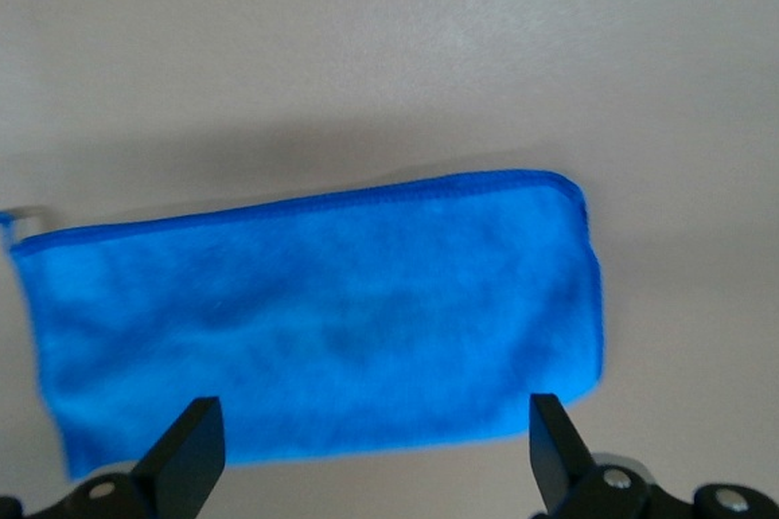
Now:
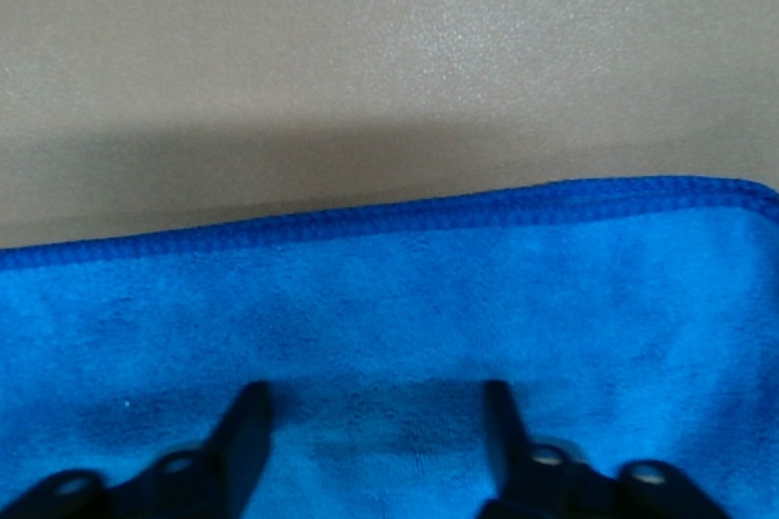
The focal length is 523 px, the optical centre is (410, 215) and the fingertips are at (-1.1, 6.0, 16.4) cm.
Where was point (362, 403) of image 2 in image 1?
[348, 301]
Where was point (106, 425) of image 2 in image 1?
[209, 315]
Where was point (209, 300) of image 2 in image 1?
[262, 246]
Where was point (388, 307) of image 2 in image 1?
[360, 246]
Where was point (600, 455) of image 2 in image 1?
[484, 326]
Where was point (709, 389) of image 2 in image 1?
[542, 286]
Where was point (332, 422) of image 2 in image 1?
[332, 313]
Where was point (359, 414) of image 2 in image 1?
[347, 307]
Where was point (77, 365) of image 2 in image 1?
[191, 283]
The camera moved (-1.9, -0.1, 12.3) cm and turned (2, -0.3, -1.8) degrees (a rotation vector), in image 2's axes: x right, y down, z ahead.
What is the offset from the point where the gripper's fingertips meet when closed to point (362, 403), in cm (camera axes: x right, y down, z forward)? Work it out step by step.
In image 1: (348, 301)
Lens distortion: small
Corrected for the turn = (348, 301) rotated by (-2, 0.3, 1.8) degrees = (347, 318)
Shift in y = 318 - 403 = -85 px
Pixels from centre = 318 - 215 = 103 px
Depth = (focal length * move down - pixels from centre * move ahead) / shift = (523 * (-0.1) - 103 * 12.3) / (-85) = (-52.3 - 1266.9) / (-85) = -1319.2 / (-85) = 15.5 cm
Right of the camera = (x - centre x) * depth / focal length = (362 - 410) * 15.5 / 523 = -1.4 cm
Down from the camera = (y - centre y) * depth / focal length = (403 - 215) * 15.5 / 523 = 5.6 cm
From the fingertips = (right, down, depth) - fingertips = (-1.4, 5.6, 15.5) - (-1.1, 6.0, 16.4) = (-0.3, -0.4, -0.9) cm
Would closing now pinch that exact spot? yes
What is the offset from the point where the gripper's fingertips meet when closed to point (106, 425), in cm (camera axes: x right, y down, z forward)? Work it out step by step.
In image 1: (209, 315)
Lens distortion: small
Corrected for the turn = (209, 315) rotated by (-2, 0.3, 1.8) degrees = (207, 327)
Shift in x = 207 - 106 = 101 px
Pixels from centre = 207 - 410 = -203 px
Depth = (focal length * move right - pixels from centre * move ahead) / shift = (523 * (-1.9) - (-203) * 12.3) / 101 = (-993.7 - (-2496.9)) / 101 = 1503.2 / 101 = 14.9 cm
Right of the camera = (x - centre x) * depth / focal length = (106 - 410) * 14.9 / 523 = -8.7 cm
Down from the camera = (y - centre y) * depth / focal length = (425 - 215) * 14.9 / 523 = 6.0 cm
From the fingertips = (right, down, depth) - fingertips = (-8.7, 6.0, 14.9) - (-1.1, 6.0, 16.4) = (-7.6, 0.0, -1.5) cm
Would closing now pinch that exact spot? no
